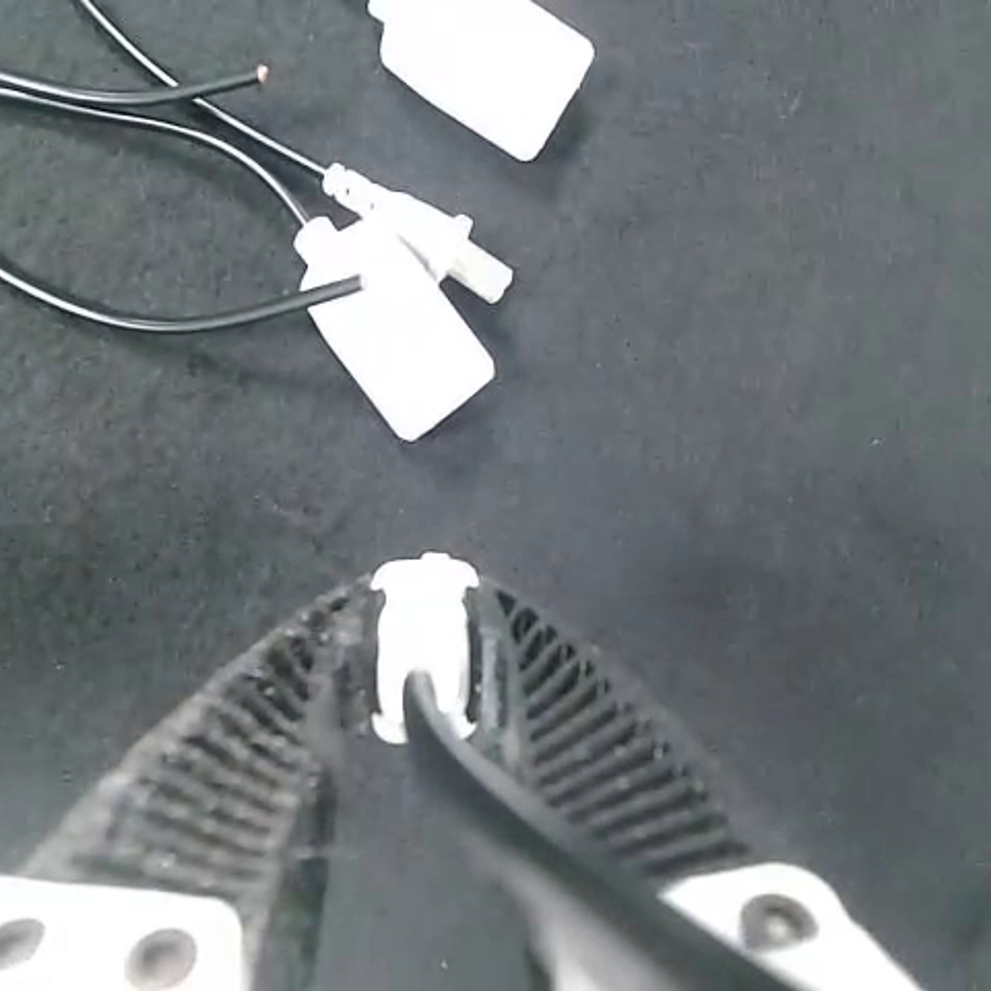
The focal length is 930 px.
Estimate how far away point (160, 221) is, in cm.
23.3
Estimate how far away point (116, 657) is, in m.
0.227
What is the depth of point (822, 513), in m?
0.270
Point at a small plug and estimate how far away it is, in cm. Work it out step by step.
Location: (426, 630)
Endpoints: (377, 648), (470, 647)
Span in the image = sqrt((470 - 377)**2 + (648 - 647)**2) = 93 px
True span ~ 1.2 cm
Distance = focal length * true span / span in the image = 930 * 1.2 / 93 = 12.0 cm
